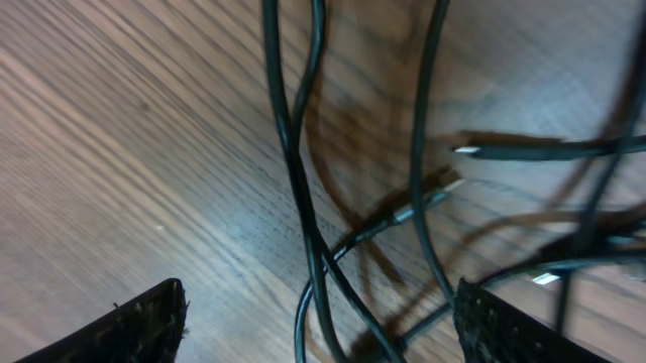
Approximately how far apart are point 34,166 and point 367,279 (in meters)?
0.184

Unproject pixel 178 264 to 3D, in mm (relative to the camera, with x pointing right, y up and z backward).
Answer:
(-77, -43, -172)

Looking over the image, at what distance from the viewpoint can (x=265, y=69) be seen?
13.1 centimetres

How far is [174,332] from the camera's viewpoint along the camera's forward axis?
0.089 metres

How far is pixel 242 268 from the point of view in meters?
0.164

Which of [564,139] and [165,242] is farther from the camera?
[165,242]

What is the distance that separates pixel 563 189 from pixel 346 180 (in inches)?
3.20

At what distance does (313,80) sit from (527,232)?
0.103m

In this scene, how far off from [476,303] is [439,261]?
0.058 meters

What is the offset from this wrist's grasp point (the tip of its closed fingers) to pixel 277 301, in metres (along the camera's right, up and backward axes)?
(-0.023, -0.027, -0.070)

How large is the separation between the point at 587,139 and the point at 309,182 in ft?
0.340

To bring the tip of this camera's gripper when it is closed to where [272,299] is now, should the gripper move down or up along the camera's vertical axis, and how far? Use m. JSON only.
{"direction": "down", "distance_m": 0.026}

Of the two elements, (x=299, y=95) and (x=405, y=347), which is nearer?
(x=299, y=95)

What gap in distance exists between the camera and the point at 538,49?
4.30 inches

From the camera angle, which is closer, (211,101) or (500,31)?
(500,31)

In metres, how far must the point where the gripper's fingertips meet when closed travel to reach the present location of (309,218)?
0.053

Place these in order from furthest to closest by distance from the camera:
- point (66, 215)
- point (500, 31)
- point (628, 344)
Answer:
point (66, 215)
point (628, 344)
point (500, 31)

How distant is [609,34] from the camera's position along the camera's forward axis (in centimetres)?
10.4

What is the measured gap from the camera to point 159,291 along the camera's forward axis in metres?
0.082

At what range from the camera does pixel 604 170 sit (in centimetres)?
11.6

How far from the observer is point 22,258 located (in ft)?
0.652

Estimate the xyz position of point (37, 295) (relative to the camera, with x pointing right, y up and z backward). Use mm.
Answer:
(-182, -72, -206)

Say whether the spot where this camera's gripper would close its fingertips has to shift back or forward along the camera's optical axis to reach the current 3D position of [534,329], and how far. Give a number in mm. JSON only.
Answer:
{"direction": "back", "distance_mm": 30}

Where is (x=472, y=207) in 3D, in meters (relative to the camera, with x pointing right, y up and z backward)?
(0.059, -0.010, -0.130)

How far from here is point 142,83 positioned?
0.145m

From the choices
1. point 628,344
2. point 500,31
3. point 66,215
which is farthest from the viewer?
point 66,215

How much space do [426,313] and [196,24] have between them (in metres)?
0.159
